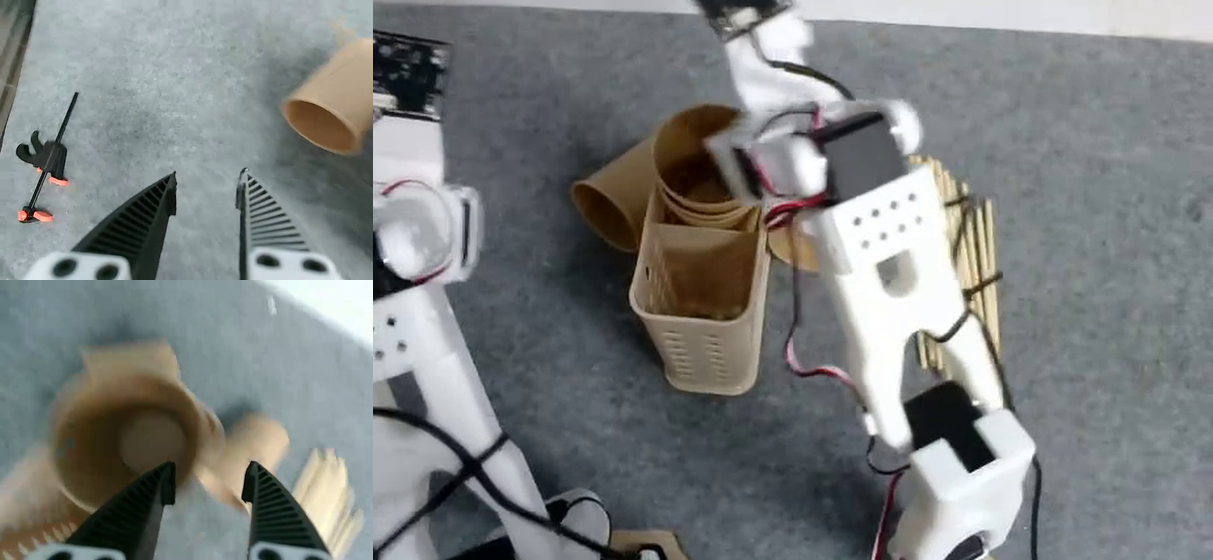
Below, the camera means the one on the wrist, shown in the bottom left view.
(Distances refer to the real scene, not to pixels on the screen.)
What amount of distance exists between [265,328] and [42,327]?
297mm

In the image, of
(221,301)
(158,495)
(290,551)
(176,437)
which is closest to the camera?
(290,551)

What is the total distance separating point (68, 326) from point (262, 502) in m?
0.348

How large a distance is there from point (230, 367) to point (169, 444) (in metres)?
0.134

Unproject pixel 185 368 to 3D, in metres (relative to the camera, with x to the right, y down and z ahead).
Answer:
(-0.012, -0.068, 0.343)

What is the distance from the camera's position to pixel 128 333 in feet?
1.152

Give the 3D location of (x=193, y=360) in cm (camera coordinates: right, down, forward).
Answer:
(0.0, -7.9, 34.7)

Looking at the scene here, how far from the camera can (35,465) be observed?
29.1 centimetres

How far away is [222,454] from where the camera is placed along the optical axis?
0.259 m

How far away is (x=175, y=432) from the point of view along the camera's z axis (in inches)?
11.62

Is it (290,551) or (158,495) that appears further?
(158,495)

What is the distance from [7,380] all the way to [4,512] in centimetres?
15.4

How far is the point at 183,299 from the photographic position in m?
0.369

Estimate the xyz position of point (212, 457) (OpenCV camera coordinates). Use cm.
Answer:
(1.9, 3.7, 26.0)

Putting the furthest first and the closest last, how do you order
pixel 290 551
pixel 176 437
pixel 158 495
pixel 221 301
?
pixel 221 301, pixel 176 437, pixel 158 495, pixel 290 551

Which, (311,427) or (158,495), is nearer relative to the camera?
(158,495)

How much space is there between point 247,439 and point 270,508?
17.3 centimetres

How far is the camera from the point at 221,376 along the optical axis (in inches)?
13.49

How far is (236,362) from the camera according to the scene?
350 millimetres

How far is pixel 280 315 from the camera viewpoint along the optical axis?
37.0 centimetres

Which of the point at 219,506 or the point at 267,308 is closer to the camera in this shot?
the point at 219,506

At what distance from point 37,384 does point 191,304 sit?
0.224m

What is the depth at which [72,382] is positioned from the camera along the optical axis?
32.4 centimetres
